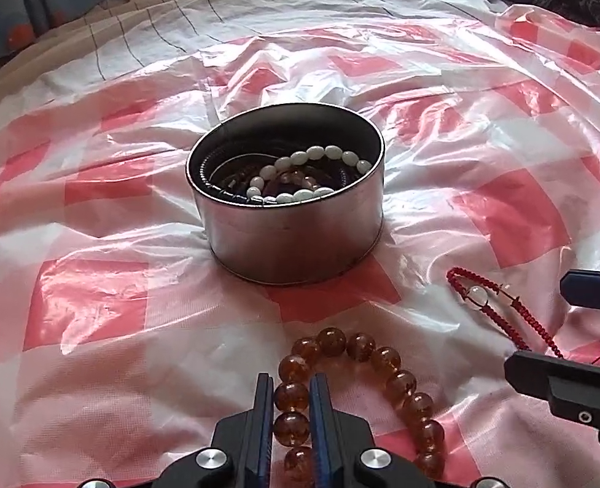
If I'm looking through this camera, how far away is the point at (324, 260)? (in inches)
6.8
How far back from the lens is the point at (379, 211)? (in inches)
7.5
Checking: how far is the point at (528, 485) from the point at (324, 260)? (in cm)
13.0
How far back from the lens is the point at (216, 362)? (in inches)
5.5
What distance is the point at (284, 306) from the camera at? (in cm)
16.3
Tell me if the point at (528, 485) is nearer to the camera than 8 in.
Yes.
